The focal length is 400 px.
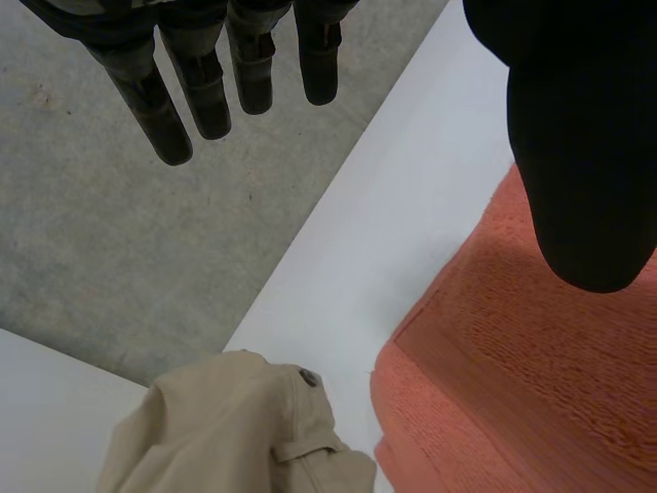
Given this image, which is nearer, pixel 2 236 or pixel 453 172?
pixel 453 172

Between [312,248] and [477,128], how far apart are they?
29.3 centimetres

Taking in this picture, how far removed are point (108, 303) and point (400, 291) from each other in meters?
0.501

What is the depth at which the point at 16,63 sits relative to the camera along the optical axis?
0.530 metres

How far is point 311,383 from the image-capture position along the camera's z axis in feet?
1.093

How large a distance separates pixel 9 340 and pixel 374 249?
55.2 centimetres

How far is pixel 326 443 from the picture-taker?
0.276 m

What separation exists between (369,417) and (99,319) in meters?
0.520

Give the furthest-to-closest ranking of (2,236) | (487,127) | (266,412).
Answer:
(2,236), (487,127), (266,412)

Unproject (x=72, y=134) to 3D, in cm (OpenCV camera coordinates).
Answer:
(-36.4, -16.4, 56.5)

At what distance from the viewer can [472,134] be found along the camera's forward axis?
36.7 centimetres

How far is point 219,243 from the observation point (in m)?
0.656

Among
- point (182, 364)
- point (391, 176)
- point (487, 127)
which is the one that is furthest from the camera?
point (182, 364)

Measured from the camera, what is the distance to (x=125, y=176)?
59.6 cm

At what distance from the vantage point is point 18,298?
0.591 metres

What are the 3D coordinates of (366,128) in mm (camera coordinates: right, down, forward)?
(63, -204, 680)

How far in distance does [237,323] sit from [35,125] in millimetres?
412

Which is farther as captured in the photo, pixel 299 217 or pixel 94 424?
pixel 299 217

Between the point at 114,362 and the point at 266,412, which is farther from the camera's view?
the point at 114,362

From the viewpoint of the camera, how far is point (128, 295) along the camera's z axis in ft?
2.079

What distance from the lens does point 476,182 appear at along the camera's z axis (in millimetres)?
326

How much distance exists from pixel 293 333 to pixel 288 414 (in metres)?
0.196

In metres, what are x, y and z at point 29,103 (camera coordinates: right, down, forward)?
(-0.408, -0.200, 0.543)
